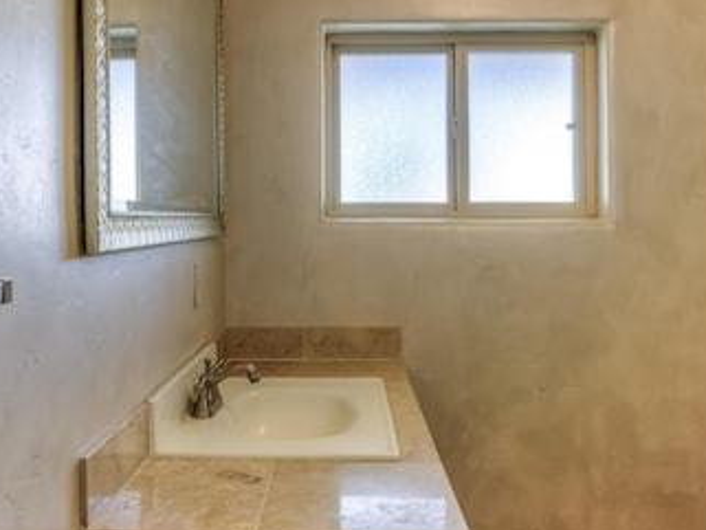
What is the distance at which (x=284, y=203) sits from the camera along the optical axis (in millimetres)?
2229

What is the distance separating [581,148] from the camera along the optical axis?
2.36 m

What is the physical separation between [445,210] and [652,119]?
27.7 inches

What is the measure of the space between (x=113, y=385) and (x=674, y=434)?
183 centimetres

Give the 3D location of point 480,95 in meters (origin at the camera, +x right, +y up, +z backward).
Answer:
(0.43, 0.58, -2.36)

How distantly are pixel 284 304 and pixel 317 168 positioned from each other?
456 mm

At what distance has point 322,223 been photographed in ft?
7.33

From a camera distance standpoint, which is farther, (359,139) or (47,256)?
(359,139)

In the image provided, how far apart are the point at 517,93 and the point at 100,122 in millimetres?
1660

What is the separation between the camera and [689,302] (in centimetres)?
227

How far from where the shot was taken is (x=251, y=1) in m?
2.19

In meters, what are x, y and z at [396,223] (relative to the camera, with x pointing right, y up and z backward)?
(0.14, 0.14, -2.24)

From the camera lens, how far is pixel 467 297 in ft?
7.35

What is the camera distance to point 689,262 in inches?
89.0

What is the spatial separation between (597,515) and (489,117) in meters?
1.34

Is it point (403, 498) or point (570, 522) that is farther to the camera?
point (570, 522)

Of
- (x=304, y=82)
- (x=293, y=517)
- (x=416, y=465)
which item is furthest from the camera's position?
(x=304, y=82)

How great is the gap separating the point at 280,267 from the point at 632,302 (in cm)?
113

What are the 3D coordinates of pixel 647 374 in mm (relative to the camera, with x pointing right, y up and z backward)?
(932, -346, -2270)

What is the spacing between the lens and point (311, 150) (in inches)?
87.5

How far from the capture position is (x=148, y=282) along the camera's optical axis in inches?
55.0

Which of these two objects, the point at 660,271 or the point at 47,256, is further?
the point at 660,271

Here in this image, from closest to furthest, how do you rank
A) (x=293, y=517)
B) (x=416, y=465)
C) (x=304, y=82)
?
(x=293, y=517)
(x=416, y=465)
(x=304, y=82)
